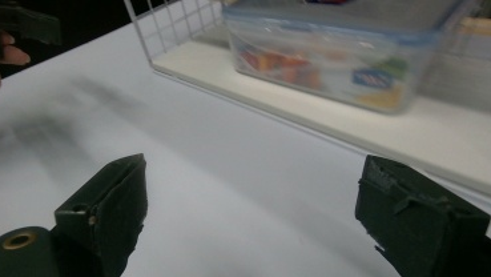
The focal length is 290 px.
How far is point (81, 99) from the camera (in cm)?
37.7
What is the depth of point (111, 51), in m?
0.481
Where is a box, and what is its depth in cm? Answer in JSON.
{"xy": [347, 53], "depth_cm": 22.2}
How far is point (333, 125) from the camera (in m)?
0.241
